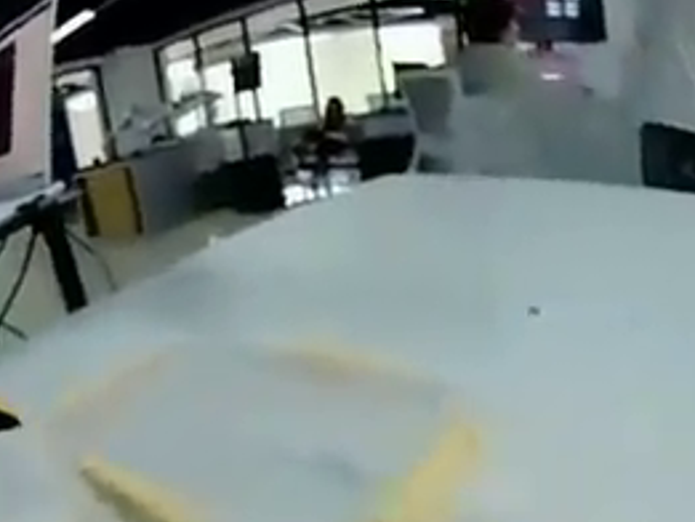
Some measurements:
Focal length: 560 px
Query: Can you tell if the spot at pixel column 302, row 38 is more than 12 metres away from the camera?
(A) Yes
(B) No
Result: (B) No
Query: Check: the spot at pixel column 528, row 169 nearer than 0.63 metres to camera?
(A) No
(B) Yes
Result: (A) No
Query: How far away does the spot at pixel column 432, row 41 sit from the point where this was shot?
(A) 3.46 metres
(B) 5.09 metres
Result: (B) 5.09 metres
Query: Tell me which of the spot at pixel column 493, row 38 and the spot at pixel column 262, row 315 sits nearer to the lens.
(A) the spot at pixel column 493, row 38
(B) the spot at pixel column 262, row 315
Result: (B) the spot at pixel column 262, row 315
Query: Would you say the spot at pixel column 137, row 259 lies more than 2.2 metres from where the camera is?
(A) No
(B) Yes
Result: (B) Yes
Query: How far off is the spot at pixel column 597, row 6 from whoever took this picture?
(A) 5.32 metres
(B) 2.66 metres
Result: (B) 2.66 metres
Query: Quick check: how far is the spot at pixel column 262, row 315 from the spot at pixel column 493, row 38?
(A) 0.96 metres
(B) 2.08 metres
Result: (B) 2.08 metres
